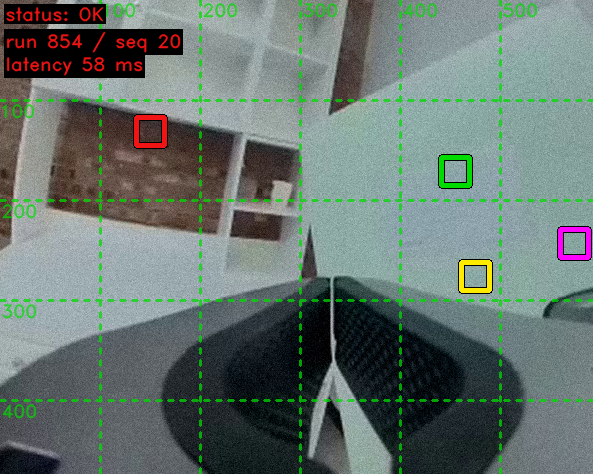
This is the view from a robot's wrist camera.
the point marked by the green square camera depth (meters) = 0.17
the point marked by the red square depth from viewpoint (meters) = 1.10
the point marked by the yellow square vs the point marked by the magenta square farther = point marked by the yellow square
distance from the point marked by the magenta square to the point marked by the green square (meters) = 0.08
